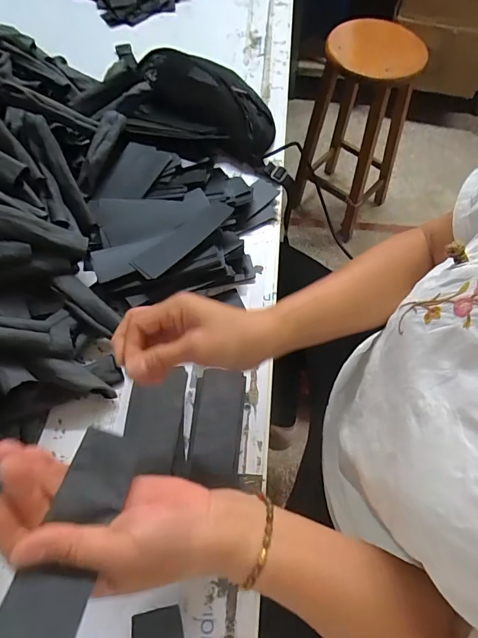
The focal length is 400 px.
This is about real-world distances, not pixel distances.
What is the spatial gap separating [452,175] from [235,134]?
1394 millimetres

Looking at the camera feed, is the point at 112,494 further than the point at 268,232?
No

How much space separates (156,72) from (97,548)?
0.710 meters

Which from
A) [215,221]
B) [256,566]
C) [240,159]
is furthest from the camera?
[240,159]

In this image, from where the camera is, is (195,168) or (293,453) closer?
(195,168)

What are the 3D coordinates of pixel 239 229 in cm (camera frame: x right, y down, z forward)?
(0.4, -13.7, 60.8)

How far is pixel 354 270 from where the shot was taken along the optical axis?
15.47 inches

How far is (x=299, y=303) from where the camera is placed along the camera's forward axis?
367mm

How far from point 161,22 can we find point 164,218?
56.6cm

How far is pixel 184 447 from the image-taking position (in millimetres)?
462

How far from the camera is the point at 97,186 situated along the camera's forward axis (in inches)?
23.61

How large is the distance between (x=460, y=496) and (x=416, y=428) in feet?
0.157

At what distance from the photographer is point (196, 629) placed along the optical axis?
39.4cm

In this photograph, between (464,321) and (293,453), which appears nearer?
(464,321)

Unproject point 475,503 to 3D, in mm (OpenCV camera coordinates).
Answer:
(127, 98, 200)

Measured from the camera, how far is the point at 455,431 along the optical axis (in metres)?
0.224

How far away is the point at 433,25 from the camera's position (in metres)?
1.357

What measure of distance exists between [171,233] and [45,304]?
0.196 meters

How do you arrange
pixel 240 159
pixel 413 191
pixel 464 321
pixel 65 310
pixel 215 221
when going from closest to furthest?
1. pixel 464 321
2. pixel 65 310
3. pixel 215 221
4. pixel 240 159
5. pixel 413 191

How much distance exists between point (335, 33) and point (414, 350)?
3.794ft

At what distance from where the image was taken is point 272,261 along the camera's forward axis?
0.588 meters

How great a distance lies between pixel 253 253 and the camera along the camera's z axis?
595mm

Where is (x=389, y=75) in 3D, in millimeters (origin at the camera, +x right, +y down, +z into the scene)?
(401, -642, 1015)
